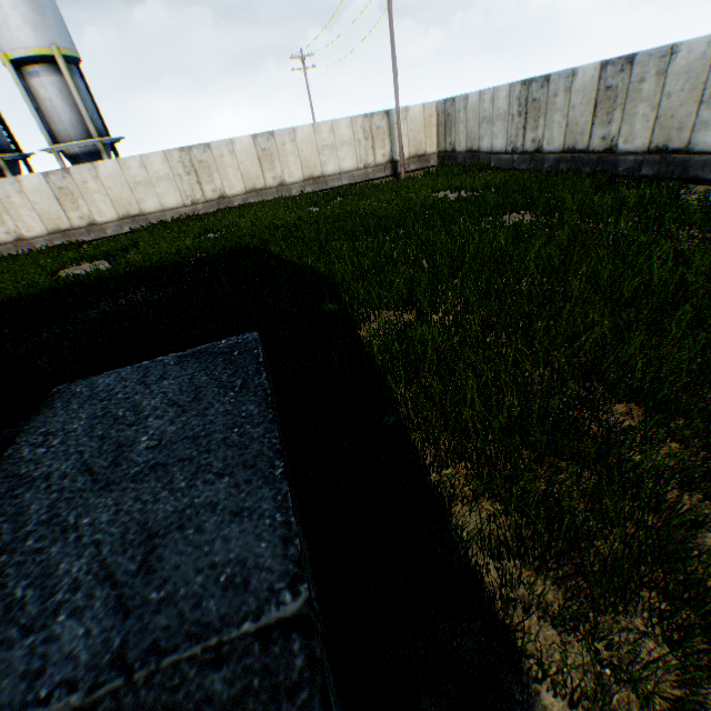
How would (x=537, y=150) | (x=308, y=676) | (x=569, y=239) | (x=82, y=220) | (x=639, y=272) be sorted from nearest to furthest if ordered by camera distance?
(x=308, y=676) < (x=639, y=272) < (x=569, y=239) < (x=537, y=150) < (x=82, y=220)

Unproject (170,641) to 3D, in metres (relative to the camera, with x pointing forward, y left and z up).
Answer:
(2.23, 1.16, -1.80)

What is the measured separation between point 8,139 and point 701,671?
119 ft

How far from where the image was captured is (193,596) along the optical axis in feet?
8.02

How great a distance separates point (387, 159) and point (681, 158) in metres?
16.1

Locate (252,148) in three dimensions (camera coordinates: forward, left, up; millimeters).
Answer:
(20906, 6043, 12184)

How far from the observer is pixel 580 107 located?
1399 cm

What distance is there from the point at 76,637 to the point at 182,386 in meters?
2.84

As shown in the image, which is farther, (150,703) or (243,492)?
(243,492)

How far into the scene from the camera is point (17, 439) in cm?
431

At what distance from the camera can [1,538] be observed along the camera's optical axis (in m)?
3.11

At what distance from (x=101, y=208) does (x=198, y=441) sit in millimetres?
22584

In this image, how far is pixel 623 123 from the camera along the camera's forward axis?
41.6 ft

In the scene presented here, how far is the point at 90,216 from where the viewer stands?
2005 centimetres

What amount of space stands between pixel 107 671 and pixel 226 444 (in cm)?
181

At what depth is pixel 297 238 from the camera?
490 inches

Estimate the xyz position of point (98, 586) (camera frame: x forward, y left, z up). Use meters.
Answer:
(2.61, 1.89, -1.69)

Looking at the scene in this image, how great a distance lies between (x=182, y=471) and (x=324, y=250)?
8.18 m

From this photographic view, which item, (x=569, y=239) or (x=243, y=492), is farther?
(x=569, y=239)

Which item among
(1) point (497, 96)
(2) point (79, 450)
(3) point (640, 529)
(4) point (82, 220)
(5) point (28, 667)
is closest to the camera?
(5) point (28, 667)

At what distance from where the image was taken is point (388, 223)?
1266 centimetres

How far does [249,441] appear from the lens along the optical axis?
364 centimetres

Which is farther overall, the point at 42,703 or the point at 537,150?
the point at 537,150
